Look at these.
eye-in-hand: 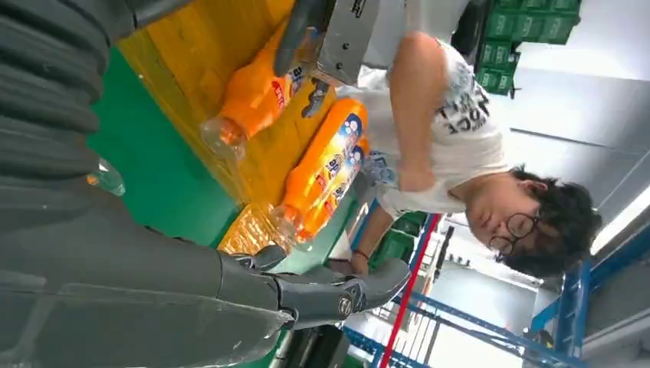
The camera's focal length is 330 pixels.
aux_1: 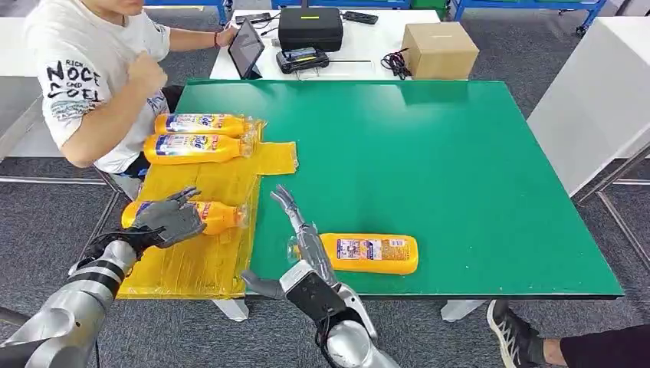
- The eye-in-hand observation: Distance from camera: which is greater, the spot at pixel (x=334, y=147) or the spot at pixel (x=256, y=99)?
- The spot at pixel (x=334, y=147)
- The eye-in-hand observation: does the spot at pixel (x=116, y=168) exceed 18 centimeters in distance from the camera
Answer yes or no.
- Yes
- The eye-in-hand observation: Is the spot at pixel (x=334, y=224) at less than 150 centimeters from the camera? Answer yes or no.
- Yes
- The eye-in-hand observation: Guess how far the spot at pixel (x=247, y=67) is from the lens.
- 40 centimeters
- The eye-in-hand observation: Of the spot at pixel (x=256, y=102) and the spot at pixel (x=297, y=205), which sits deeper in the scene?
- The spot at pixel (x=297, y=205)
